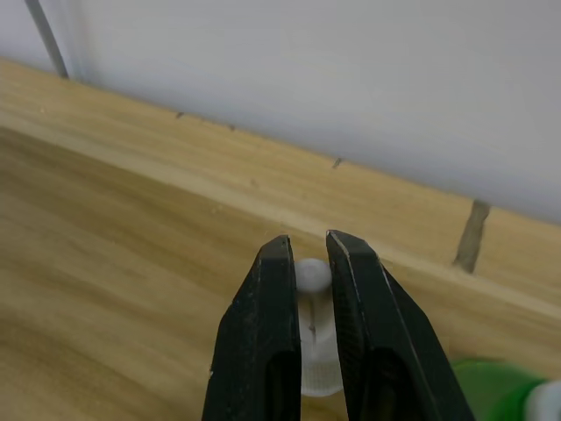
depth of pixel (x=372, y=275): 67 mm
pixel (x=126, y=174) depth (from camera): 168 mm
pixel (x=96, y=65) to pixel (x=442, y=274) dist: 244 mm
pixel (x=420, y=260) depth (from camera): 146 mm
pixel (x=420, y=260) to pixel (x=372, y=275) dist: 89 mm
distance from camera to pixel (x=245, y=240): 148 mm
